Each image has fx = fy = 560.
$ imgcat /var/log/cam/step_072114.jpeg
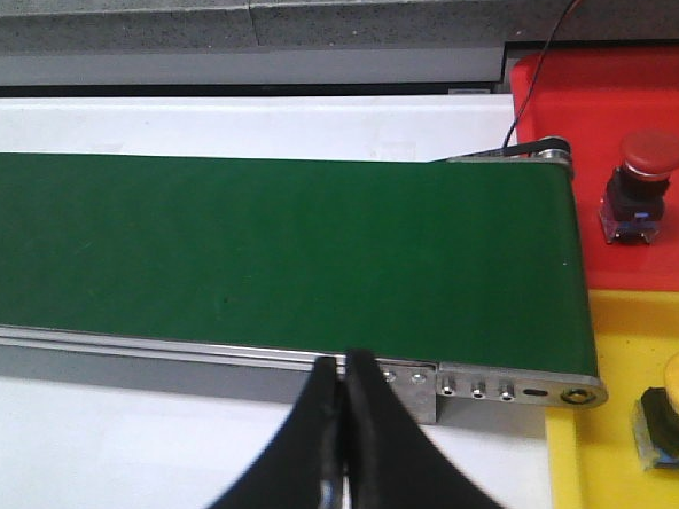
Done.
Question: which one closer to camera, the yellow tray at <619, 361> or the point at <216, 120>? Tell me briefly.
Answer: The yellow tray at <619, 361>.

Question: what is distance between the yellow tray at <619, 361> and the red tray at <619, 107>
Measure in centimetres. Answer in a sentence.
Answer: My estimate is 25.2 centimetres.

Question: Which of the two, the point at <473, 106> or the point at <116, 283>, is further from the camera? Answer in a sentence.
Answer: The farther one is the point at <473, 106>.

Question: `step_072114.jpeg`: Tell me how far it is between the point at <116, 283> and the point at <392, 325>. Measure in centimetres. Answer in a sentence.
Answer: It comes to 16.8 centimetres.

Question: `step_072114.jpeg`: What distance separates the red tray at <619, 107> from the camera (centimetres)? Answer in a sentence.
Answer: That's 49.2 centimetres.

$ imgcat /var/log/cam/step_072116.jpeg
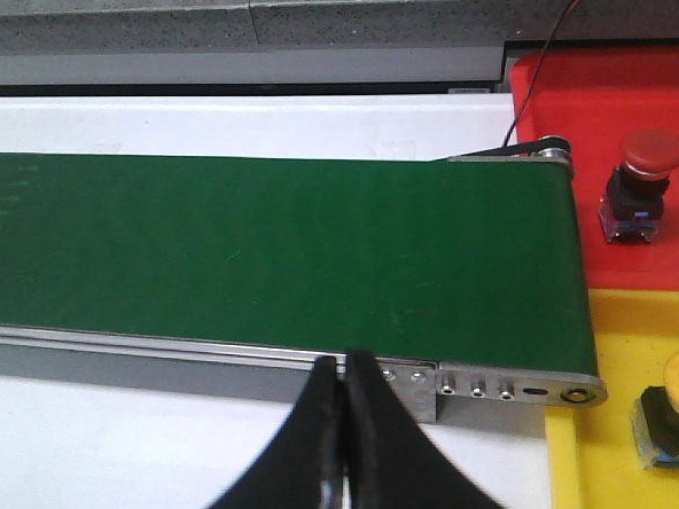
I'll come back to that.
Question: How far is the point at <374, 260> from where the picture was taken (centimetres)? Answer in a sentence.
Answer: The point at <374, 260> sits about 33.1 centimetres away.

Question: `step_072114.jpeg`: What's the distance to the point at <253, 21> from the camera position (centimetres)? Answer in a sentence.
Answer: I'd estimate 49.6 centimetres.

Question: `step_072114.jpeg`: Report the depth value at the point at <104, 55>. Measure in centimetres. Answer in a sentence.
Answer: That's 55.7 centimetres.

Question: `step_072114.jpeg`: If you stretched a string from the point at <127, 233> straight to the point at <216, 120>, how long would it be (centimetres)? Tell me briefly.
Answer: Best guess: 22.1 centimetres.

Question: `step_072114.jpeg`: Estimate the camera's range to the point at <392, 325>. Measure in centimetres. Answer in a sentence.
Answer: The point at <392, 325> sits about 30.3 centimetres away.

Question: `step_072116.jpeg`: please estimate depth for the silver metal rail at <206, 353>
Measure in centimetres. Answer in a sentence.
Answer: It's about 31.4 centimetres away.

